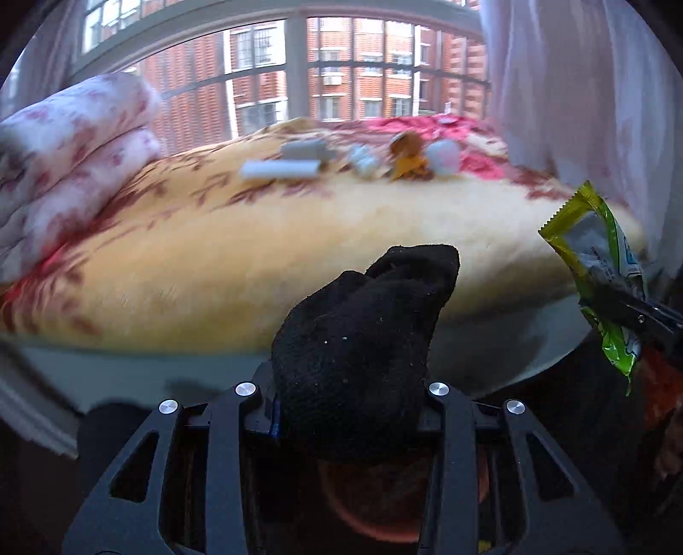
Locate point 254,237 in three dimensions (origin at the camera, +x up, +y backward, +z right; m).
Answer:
(0.035, -0.217, -0.077)

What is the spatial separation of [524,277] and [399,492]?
44.6 centimetres

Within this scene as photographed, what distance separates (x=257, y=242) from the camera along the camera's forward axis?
211 millimetres

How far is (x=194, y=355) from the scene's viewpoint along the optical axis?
0.182 meters

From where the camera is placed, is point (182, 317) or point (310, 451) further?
point (182, 317)

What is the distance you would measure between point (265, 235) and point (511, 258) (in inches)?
8.62

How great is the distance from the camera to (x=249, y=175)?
1.176ft

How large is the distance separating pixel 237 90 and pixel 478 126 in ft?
2.734

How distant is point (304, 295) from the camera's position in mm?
183

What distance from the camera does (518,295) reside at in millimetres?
206

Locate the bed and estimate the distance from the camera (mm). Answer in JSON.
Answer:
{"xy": [204, 256], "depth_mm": 198}

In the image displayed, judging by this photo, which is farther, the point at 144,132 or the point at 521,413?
the point at 144,132

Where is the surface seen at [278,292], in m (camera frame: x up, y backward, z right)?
(-0.010, -0.183, -0.046)

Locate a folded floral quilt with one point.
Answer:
[72,162]

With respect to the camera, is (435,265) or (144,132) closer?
(435,265)

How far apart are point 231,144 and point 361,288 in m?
0.685

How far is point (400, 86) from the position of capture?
2.450 feet

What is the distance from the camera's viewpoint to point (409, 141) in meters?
0.375

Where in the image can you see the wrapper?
[602,273]

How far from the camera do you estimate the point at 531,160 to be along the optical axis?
50.3cm

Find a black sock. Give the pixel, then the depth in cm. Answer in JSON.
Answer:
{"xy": [362, 341], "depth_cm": 7.2}
